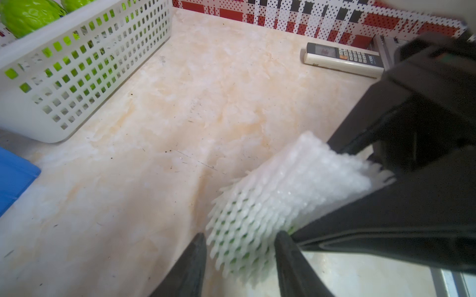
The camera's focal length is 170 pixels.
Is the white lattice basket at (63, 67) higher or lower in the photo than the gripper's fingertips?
Higher

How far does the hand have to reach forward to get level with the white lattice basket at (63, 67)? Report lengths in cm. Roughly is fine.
About 12 cm

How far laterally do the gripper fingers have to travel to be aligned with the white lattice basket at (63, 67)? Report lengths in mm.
Left: 176 mm

